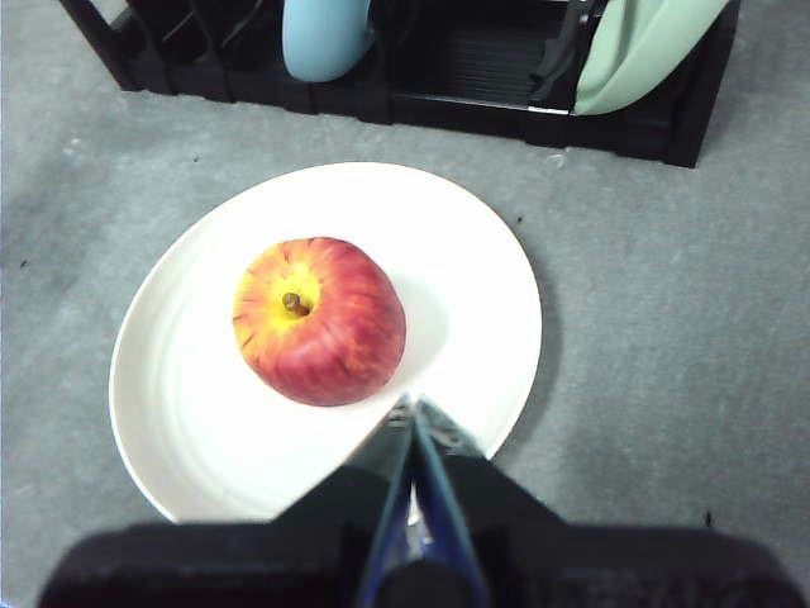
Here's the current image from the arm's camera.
Operator: Does the apple span more than 10 cm in width?
A: No B: Yes
Robot: A: No
Operator: Does the apple need to move down or up in the image so that it reaches the cream plate at x=215, y=446?
A: down B: up
Robot: A: down
Operator: Keeping the camera still, which direction would the cream plate at x=215, y=446 have to move to be centred left-to-right in the image? Select left or right.
A: right B: left
Robot: A: right
